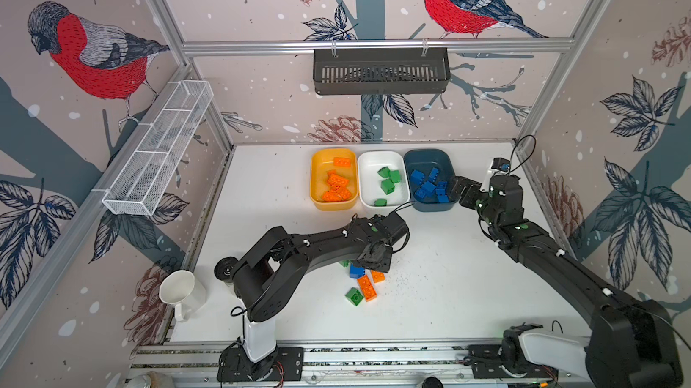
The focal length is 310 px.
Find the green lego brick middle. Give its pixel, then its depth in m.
(395, 175), 1.087 m
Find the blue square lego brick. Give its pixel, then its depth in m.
(417, 177), 1.088 m
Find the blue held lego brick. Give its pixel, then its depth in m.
(428, 193), 1.054 m
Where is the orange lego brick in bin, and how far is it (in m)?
(338, 161), 1.159 m
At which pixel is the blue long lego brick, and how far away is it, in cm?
(434, 173), 109.9 cm
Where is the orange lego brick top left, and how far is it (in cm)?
(332, 195), 105.5 cm
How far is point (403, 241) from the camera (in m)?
0.745
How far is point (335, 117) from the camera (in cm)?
119.6
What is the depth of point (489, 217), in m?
0.694
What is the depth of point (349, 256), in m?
0.604
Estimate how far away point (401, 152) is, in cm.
111.4
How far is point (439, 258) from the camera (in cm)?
92.4
